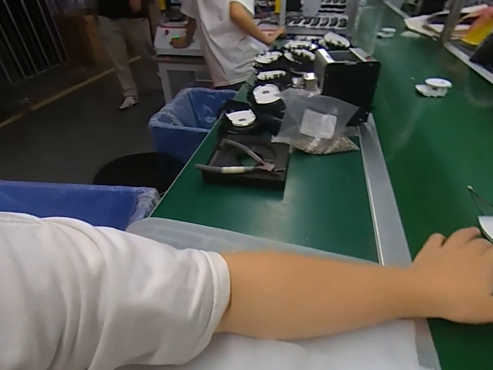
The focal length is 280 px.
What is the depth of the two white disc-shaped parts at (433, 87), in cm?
83.3
